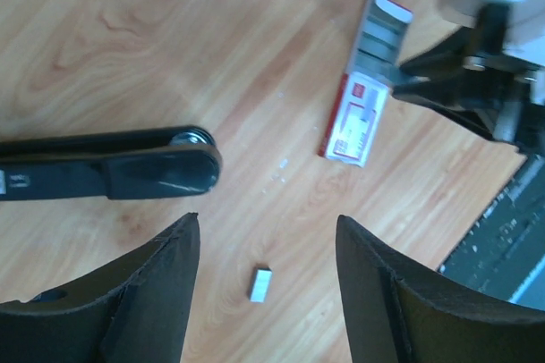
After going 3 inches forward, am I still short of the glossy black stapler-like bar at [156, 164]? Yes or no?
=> no
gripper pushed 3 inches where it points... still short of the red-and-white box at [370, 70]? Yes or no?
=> yes
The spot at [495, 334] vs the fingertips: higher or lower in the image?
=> In the image, the spot at [495, 334] appears lower than the fingertips.
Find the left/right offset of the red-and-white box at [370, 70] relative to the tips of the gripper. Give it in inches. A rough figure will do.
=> 3 inches right or so.
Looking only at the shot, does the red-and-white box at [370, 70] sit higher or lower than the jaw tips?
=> In the shot, the red-and-white box at [370, 70] appears higher than the jaw tips.
